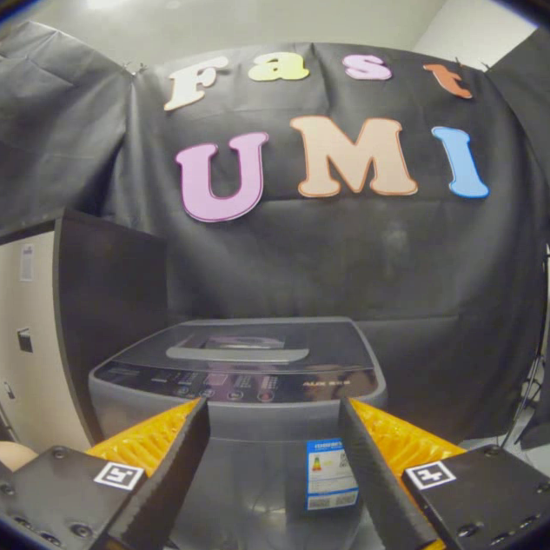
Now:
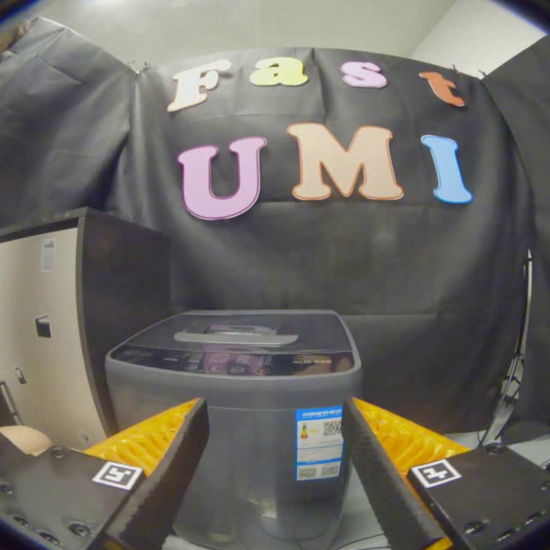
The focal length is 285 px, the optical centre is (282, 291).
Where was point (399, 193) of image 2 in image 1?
[412, 187]
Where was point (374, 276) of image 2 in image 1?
[389, 278]
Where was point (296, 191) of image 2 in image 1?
[303, 188]
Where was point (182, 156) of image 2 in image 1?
[179, 156]
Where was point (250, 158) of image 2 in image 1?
[252, 155]
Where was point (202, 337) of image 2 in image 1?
[199, 353]
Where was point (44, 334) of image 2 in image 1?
[26, 348]
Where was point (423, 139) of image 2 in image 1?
[434, 131]
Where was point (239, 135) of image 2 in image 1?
[239, 132]
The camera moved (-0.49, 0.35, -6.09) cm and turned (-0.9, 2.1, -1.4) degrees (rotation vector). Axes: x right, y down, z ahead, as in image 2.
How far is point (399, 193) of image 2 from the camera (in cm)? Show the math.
In image 1: (412, 187)
Lens distortion: too large to triangulate
Estimated depth ≈ 74.2 cm
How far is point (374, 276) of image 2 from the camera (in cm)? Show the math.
In image 1: (389, 278)
Lens distortion: small
Without the rotation = (389, 278) rotated by (0.9, -2.1, 1.4) degrees = (378, 276)
Parallax in x = 378 - 374 = 4 px, too small to triangulate
Estimated depth ≈ 77.5 cm
